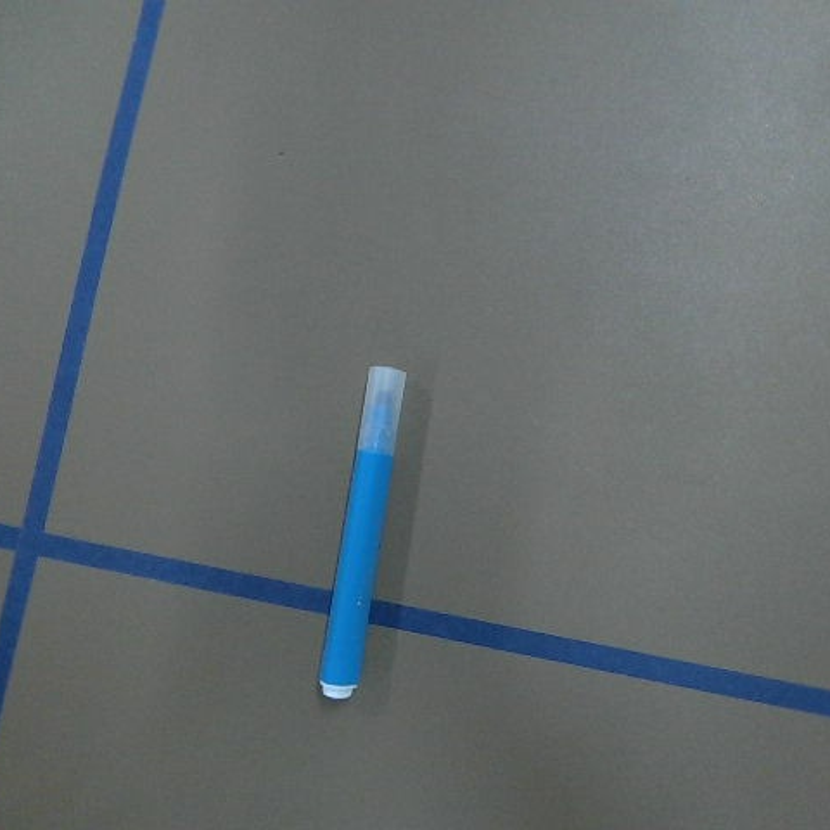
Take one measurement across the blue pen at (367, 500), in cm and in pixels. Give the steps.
True size: about 13.2 cm
Opposite edges: (336, 697), (389, 369)
Size in pixels = sqrt((389 - 336)^2 + (697 - 369)^2) = 332 px
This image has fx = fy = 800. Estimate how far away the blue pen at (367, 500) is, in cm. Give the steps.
Depth = focal length * true size / size in pixels = 800 * 13.2 / 332 = 31.8 cm
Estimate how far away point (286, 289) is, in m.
0.347
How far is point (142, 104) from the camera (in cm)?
36.2
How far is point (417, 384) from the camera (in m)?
0.339
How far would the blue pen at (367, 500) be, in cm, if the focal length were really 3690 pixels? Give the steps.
Depth = focal length * true size / size in pixels = 3690 * 13.2 / 332 = 146.7 cm
